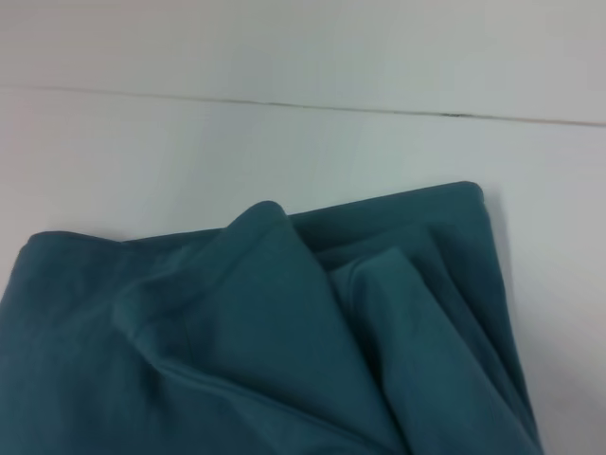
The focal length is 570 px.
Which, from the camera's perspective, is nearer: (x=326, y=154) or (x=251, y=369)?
(x=251, y=369)

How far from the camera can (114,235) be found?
0.34 m

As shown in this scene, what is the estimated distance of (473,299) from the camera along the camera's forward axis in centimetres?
26.2

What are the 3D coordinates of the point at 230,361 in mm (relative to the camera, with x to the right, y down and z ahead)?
(-33, 56, 243)

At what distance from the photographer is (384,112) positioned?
340mm

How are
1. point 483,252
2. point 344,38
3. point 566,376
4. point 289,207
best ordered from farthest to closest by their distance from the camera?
1. point 344,38
2. point 289,207
3. point 483,252
4. point 566,376

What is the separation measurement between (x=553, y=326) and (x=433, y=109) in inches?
5.59

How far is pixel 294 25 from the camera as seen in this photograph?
404 millimetres

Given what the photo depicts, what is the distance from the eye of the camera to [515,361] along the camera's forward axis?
0.24 m

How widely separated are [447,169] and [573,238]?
7.2 centimetres

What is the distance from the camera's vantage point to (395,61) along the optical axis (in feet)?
1.18

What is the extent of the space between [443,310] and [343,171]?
0.347 feet

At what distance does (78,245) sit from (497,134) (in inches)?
9.28

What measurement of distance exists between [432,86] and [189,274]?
18.2cm

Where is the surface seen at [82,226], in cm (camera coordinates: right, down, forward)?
(-13.7, -0.2, 35.0)

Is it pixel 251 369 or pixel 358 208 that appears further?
pixel 358 208

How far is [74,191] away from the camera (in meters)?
0.37

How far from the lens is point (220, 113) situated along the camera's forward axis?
0.37 m

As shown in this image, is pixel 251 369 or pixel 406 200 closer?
pixel 251 369

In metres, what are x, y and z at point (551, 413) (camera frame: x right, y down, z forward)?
(0.097, 0.073, 0.231)

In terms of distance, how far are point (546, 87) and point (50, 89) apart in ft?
1.13

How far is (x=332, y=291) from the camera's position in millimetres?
254

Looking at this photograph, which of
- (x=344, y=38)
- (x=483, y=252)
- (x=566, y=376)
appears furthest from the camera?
(x=344, y=38)
